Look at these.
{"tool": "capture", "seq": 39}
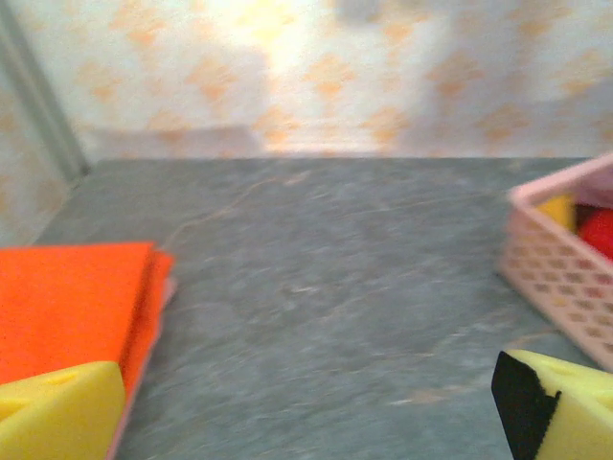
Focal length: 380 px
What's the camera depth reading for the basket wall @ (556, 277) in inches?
Approx. 11.2 in
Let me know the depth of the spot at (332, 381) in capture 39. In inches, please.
Approx. 10.9 in
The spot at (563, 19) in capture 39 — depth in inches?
Approx. 15.3 in
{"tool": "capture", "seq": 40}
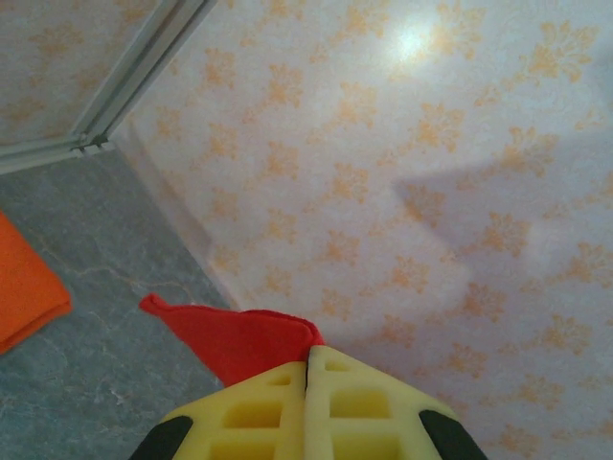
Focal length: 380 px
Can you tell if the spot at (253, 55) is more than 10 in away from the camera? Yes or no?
Yes
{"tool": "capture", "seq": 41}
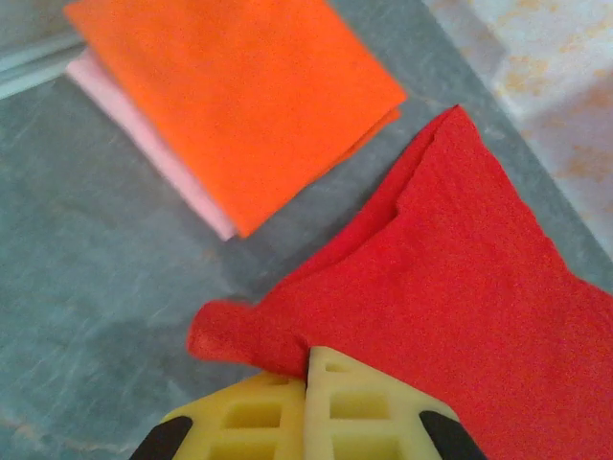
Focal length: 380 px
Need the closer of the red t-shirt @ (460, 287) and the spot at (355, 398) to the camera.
The spot at (355, 398)
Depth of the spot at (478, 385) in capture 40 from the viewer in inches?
Approx. 20.1 in
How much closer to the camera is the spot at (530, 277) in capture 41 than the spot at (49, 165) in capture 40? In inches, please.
3.8 in
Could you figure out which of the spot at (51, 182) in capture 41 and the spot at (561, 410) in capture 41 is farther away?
The spot at (561, 410) in capture 41
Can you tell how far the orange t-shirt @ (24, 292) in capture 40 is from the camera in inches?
Approx. 14.0 in
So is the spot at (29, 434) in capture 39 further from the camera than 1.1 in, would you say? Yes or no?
Yes
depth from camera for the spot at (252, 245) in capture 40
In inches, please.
Approx. 22.6 in
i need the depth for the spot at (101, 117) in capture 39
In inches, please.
Approx. 19.4 in
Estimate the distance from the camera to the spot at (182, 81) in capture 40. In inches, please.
Approx. 20.4 in
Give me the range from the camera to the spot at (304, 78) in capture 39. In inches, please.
Approx. 17.5 in
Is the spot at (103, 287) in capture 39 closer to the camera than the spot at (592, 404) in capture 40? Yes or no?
Yes
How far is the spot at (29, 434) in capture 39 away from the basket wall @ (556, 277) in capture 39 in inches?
Approx. 12.8 in
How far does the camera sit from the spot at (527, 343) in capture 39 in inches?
Approx. 11.5 in
